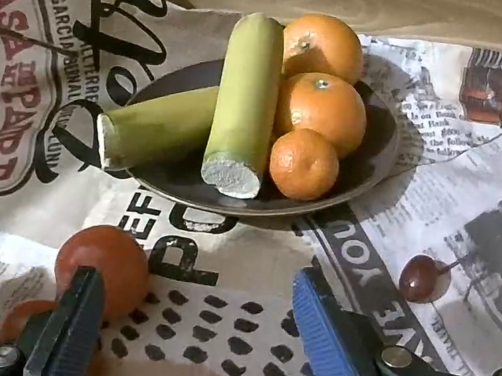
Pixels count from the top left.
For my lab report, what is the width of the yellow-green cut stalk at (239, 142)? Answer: Approximately 0.033 m
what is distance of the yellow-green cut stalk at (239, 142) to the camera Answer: Approximately 0.213 m
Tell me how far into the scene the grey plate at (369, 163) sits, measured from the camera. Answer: Approximately 0.236 m
